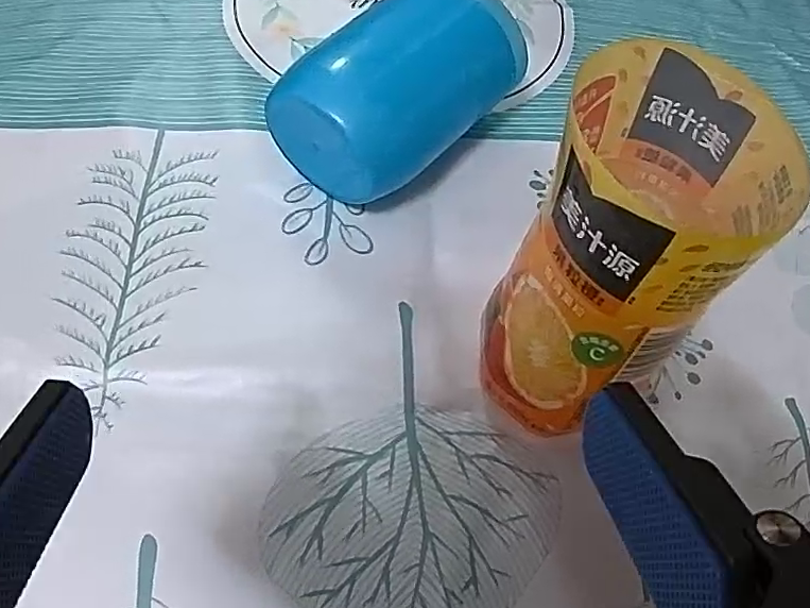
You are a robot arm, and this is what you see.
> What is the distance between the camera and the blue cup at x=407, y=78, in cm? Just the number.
24.4
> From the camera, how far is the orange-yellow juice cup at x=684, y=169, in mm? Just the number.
164
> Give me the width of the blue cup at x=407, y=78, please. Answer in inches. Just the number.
2.5
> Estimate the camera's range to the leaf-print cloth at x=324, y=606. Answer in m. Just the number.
0.178
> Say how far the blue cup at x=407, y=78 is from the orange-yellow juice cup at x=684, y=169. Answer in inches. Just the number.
4.5
